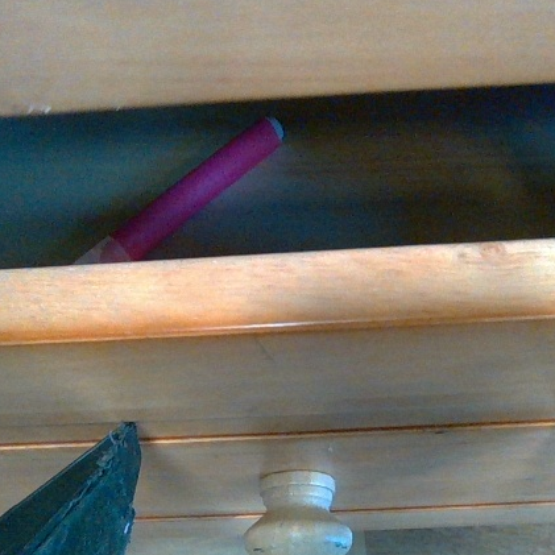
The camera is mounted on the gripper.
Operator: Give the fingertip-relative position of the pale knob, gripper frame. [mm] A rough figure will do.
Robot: left: 9 mm, then down: 16 mm, then back: 6 mm
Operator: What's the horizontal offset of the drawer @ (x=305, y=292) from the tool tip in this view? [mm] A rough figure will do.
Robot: left: 8 mm
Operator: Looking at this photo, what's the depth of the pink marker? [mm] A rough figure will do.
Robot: approximately 218 mm
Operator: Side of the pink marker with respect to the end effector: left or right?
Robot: left
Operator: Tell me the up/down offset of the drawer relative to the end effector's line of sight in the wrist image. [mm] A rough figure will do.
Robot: up: 38 mm
